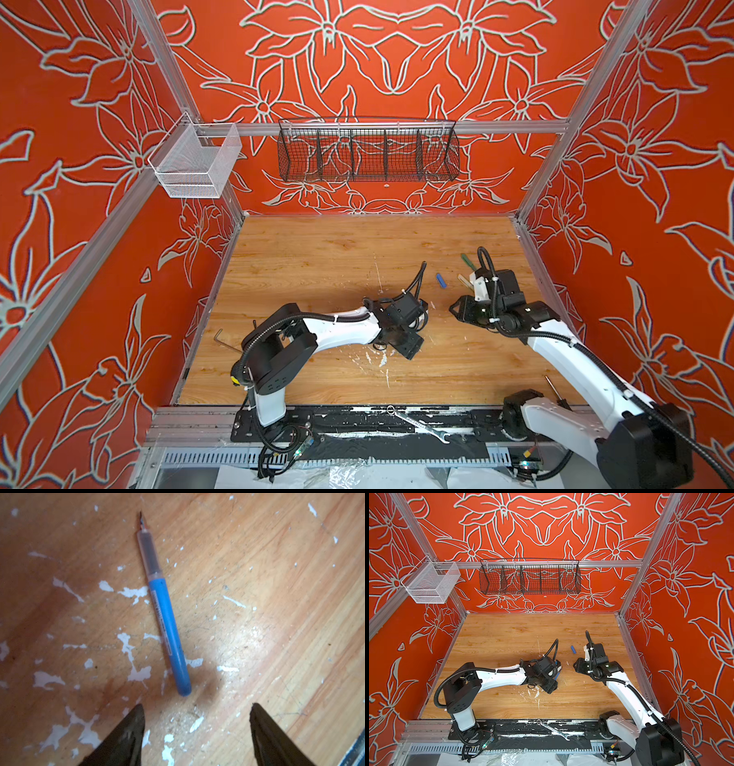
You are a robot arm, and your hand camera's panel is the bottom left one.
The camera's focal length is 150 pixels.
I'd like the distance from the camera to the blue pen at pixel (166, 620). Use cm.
10.6
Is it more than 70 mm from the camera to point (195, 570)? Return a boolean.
True
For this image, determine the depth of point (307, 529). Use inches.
4.8
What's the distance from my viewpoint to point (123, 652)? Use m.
0.116
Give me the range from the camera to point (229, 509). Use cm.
11.5
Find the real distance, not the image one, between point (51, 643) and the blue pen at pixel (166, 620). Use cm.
7.8
